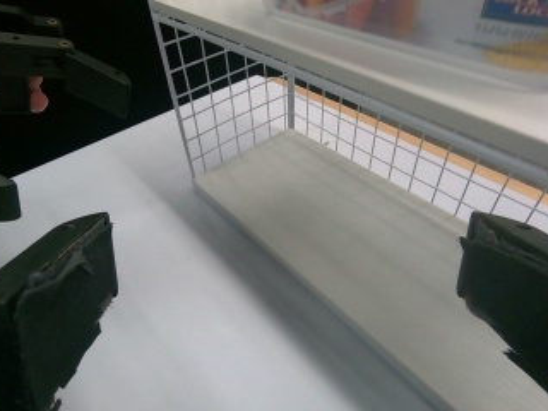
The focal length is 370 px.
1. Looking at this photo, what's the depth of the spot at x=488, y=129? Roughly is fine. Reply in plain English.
Maybe 14 centimetres.
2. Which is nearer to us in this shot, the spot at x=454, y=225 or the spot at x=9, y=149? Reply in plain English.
It looks like the spot at x=454, y=225 is nearer.
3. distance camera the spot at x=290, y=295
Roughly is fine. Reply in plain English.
I'd say 32 centimetres.
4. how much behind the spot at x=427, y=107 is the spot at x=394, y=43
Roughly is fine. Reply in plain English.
3 centimetres behind.
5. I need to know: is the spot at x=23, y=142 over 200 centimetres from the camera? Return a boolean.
False
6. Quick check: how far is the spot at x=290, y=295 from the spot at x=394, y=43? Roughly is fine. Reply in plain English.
Best guess: 21 centimetres.
